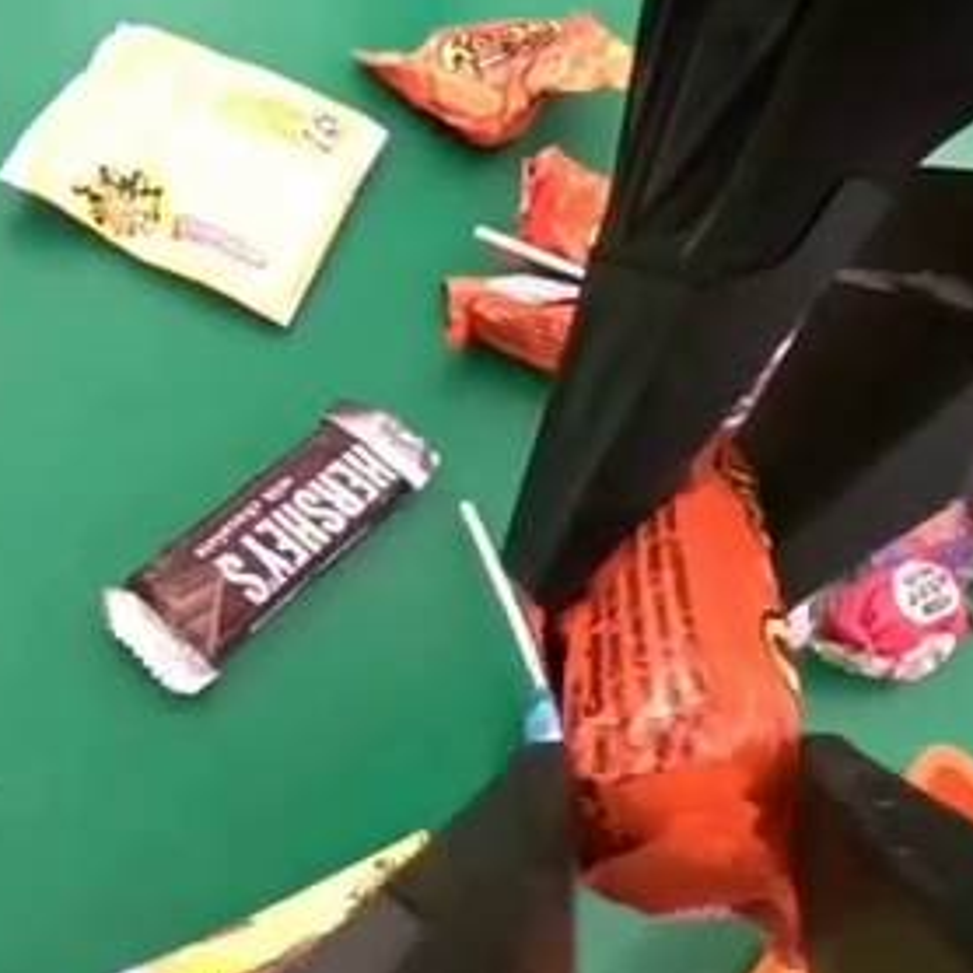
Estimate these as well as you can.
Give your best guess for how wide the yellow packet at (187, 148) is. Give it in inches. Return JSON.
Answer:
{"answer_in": 3.2}
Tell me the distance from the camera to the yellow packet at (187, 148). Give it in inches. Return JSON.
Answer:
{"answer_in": 12.1}
